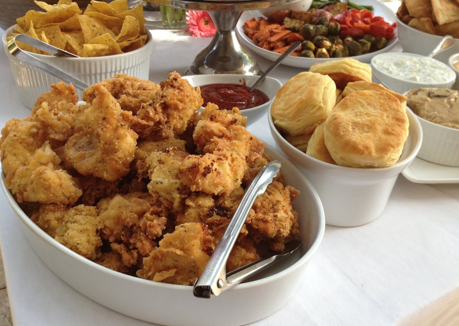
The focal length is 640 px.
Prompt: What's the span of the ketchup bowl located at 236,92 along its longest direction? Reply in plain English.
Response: The longest measurement of the ketchup bowl located at 236,92 is around 135mm.

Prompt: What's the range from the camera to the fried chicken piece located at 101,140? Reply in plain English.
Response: The fried chicken piece located at 101,140 has a depth from the camera of 669mm.

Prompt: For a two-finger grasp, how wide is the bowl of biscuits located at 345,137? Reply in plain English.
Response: The physical width of the bowl of biscuits located at 345,137 comes out to 141mm.

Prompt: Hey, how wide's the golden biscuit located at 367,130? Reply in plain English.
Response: To fit around the golden biscuit located at 367,130, the fingers should spread 88mm.

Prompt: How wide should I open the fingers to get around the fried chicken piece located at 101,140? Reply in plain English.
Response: The fried chicken piece located at 101,140 measures 70mm across.

